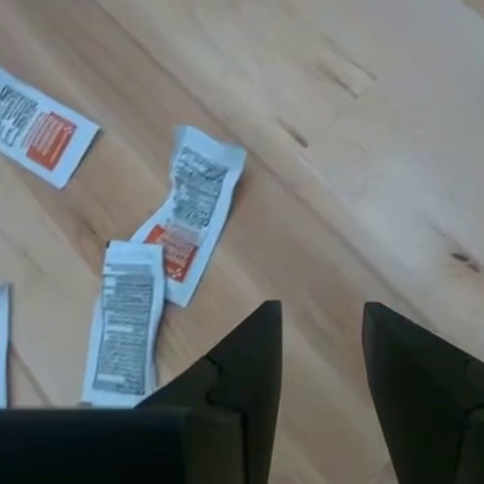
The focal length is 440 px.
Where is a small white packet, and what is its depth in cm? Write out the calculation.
Pixel: (41, 133)
Endpoints: (9, 156), (47, 96)
Size in pixels = sqrt((47 - 9)**2 + (156 - 96)**2) = 71 px
True size ~ 3.1 cm
Depth = focal length * true size / size in pixels = 440 * 3.1 / 71 = 19.2 cm
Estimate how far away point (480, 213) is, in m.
0.15
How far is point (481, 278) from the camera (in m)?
0.15
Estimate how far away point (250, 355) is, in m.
0.08
